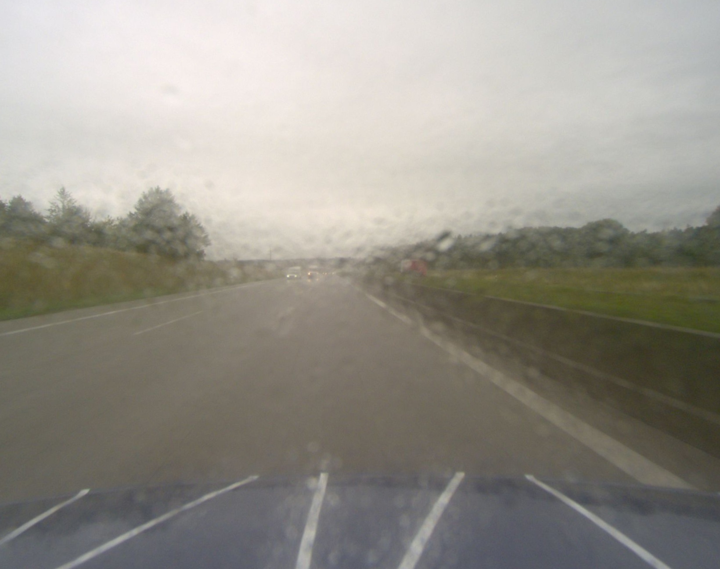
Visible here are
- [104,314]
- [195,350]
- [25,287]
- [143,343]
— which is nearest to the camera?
[195,350]

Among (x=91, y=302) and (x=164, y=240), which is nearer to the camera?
(x=91, y=302)

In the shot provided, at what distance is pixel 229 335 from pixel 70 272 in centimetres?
2170

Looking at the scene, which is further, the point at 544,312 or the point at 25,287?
the point at 25,287

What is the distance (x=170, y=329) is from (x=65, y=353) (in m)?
3.37

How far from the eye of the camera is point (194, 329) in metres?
11.0

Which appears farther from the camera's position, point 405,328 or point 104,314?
point 104,314

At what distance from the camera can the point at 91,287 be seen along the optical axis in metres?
25.2

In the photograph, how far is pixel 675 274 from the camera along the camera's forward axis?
116 ft

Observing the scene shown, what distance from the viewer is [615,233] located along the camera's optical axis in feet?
193

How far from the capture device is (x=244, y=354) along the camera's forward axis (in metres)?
7.73

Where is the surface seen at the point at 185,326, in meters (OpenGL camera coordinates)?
(-5.45, -1.28, -11.84)

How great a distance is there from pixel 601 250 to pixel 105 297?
2426 inches

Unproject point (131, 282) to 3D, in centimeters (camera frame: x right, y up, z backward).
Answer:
(-1885, 17, -3099)

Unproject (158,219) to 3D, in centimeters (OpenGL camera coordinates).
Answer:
(-2563, 809, -4779)

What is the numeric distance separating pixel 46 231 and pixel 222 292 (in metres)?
34.9

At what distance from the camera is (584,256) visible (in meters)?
62.3

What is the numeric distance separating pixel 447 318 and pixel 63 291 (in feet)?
75.8

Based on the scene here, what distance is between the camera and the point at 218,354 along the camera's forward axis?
786 centimetres

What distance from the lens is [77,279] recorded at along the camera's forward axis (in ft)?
81.4

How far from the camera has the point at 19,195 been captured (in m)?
46.1

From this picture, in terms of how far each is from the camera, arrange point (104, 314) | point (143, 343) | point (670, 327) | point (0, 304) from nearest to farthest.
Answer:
point (670, 327), point (143, 343), point (104, 314), point (0, 304)

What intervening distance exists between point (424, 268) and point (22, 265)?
58.6m
